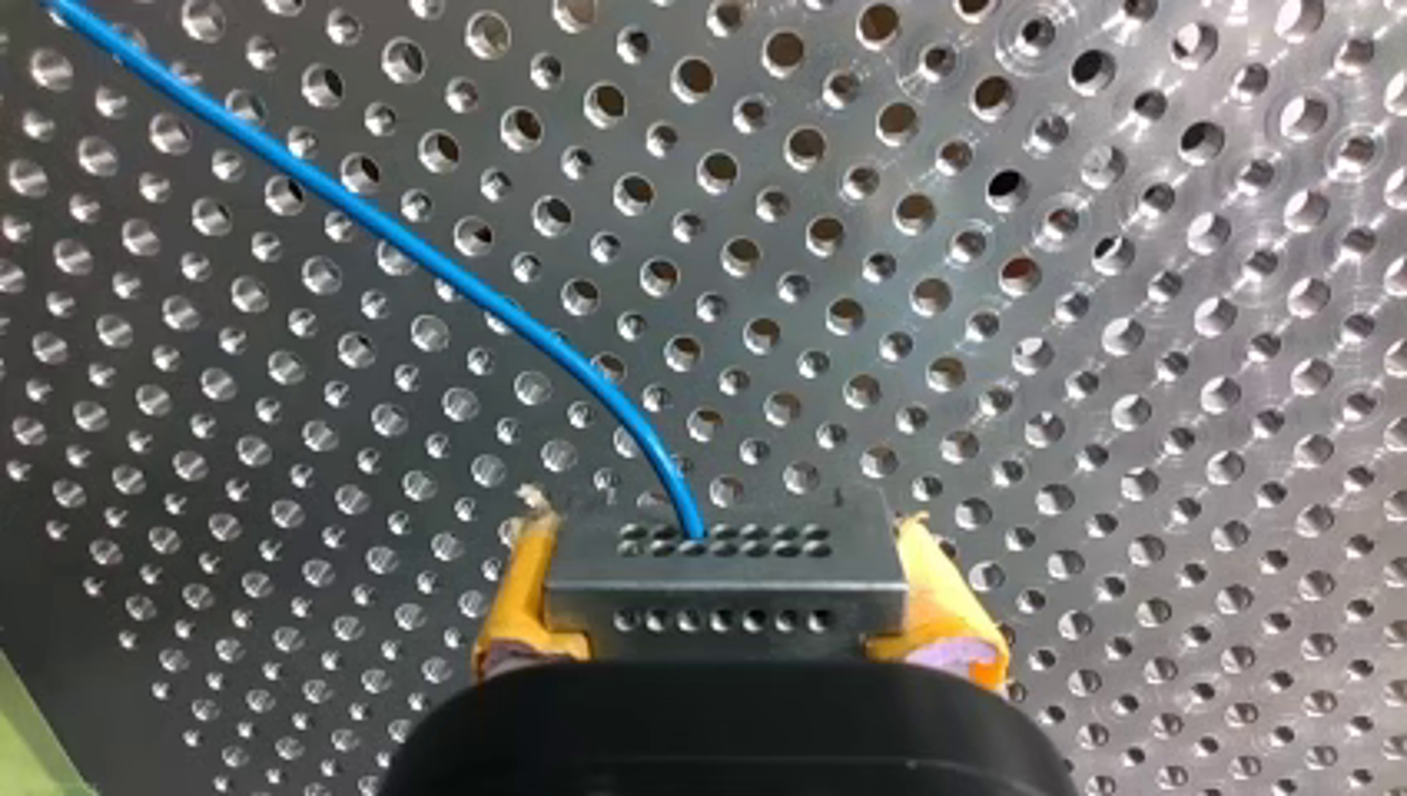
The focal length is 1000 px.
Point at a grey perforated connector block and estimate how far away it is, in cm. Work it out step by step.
Pixel: (784, 588)
Edge pixels: (552, 573), (900, 573)
Apparent size = 900 − 552 = 348 px
Actual size ≈ 3.8 cm
Distance from the camera = focal length × actual size ÷ apparent size = 1000 × 3.8 ÷ 348 = 10.9 cm
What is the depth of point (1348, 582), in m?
0.256
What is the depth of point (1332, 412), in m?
0.236
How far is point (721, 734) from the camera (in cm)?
7.9
